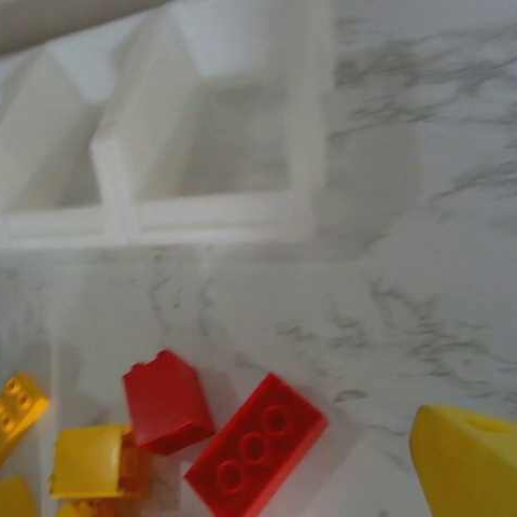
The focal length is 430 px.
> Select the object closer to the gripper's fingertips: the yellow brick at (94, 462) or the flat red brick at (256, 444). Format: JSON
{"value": "flat red brick"}
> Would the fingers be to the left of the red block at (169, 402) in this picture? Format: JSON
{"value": false}
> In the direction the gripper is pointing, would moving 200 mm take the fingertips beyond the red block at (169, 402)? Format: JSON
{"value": true}
